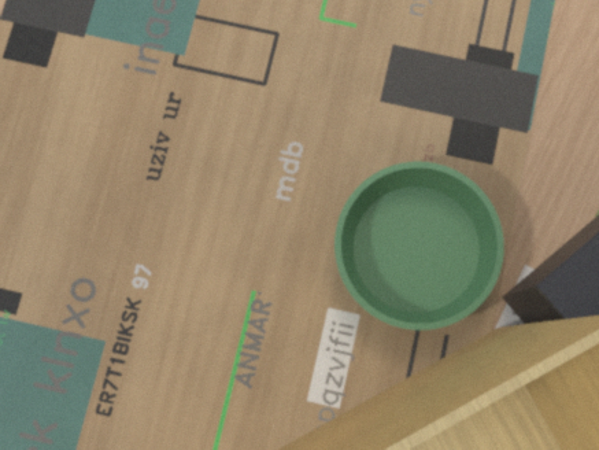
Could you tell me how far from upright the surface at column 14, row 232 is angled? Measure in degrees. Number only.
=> 90
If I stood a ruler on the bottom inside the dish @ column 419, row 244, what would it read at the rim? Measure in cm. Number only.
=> 1.9
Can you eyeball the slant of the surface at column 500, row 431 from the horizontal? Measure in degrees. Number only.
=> 0
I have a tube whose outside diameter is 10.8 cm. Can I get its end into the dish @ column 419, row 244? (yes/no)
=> No
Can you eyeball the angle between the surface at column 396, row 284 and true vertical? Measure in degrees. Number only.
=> 90
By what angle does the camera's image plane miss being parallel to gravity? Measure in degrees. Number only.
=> 81
